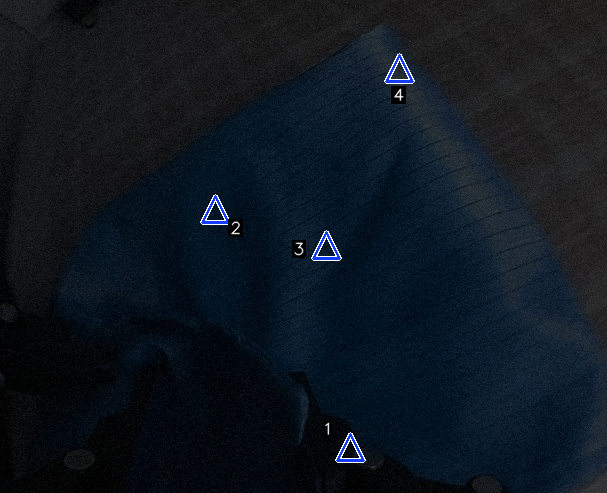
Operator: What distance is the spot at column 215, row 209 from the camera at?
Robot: approx. 166 millimeters
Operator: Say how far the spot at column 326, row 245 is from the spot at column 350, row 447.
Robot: approx. 75 millimeters
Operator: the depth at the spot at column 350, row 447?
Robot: approx. 89 millimeters
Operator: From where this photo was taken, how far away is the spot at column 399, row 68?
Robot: approx. 158 millimeters
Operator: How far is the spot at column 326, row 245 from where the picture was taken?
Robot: approx. 147 millimeters
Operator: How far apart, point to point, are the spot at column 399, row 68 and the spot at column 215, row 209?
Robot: approx. 99 millimeters
